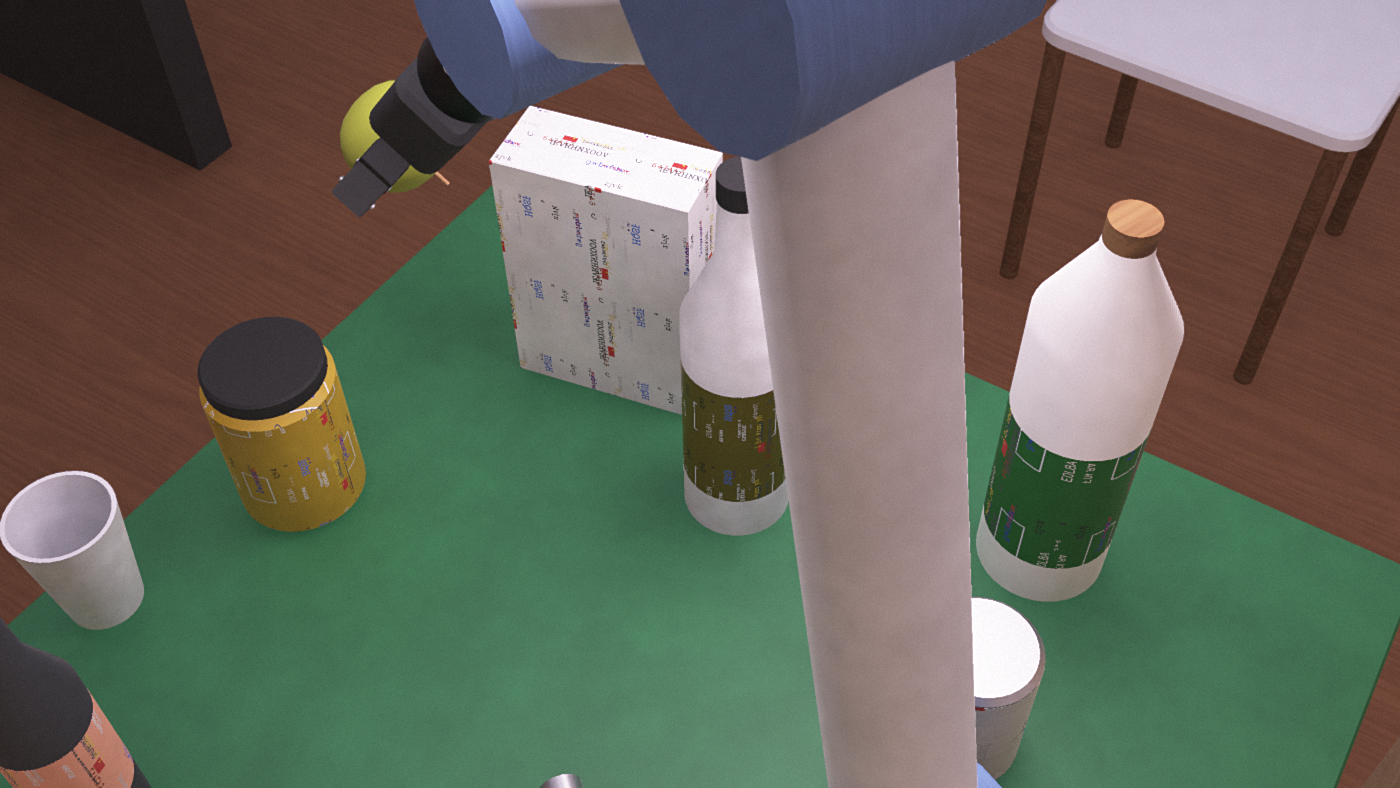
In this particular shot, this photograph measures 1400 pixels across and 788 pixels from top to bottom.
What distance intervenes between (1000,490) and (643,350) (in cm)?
28.0

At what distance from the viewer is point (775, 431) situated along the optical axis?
95.4 centimetres

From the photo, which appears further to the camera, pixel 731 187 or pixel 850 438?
pixel 731 187

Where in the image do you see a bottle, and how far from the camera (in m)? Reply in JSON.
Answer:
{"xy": [1080, 410], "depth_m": 0.842}

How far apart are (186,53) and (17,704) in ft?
5.74

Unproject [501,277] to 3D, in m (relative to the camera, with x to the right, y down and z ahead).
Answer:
(-0.164, -0.096, 1.200)

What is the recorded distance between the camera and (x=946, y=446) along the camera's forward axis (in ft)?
1.70

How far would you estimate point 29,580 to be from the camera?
190.7 centimetres

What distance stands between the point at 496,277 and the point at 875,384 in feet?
2.47

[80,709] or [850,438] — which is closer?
[850,438]

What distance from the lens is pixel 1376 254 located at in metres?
2.28

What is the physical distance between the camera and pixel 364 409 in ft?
3.64

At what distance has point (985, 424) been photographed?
3.586 feet

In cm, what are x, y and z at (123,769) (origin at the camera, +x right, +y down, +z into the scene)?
(-33.9, 22.1, 85.5)

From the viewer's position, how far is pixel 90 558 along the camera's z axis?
3.015ft

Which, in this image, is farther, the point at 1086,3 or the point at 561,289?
the point at 1086,3

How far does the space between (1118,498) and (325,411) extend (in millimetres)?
518

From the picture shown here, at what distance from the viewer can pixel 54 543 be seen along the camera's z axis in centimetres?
97.3
